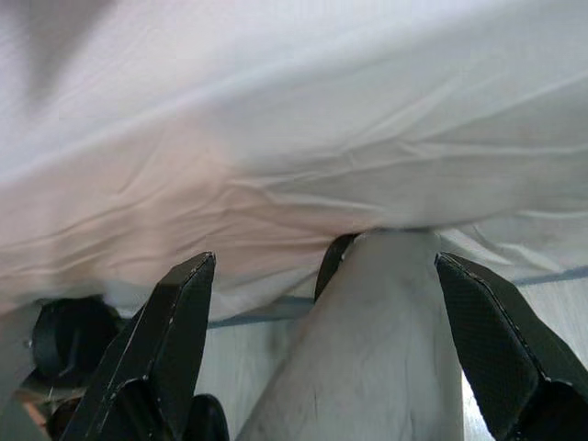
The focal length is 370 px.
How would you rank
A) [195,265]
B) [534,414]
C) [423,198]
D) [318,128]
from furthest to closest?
[423,198], [318,128], [195,265], [534,414]

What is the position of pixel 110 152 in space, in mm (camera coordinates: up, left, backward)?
(28, 83, -168)

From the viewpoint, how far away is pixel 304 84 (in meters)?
0.138

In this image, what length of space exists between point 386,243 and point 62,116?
184 mm

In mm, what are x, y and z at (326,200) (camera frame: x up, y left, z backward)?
(7, -17, -189)

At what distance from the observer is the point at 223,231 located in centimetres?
21.1

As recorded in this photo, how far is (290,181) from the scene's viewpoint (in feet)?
0.567

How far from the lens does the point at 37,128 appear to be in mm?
184

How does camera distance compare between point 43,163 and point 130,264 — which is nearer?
point 43,163

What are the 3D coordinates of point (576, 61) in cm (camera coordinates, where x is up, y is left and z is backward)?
(5.2, -9.5, -12.4)

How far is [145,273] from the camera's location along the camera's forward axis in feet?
0.830

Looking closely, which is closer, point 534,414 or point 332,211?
point 534,414

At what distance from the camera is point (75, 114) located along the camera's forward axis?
0.174m

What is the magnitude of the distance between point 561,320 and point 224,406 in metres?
0.477

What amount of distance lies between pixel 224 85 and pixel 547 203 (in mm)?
179

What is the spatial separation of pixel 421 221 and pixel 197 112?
14.0 cm

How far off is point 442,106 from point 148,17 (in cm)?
13.1

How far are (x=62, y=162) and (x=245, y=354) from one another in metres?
0.471

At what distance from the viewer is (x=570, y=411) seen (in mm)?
63

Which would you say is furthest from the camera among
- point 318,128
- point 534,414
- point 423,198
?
point 423,198

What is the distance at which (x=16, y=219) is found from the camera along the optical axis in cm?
20.1

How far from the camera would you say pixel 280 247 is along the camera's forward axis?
9.26 inches

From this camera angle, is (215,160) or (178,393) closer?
(178,393)
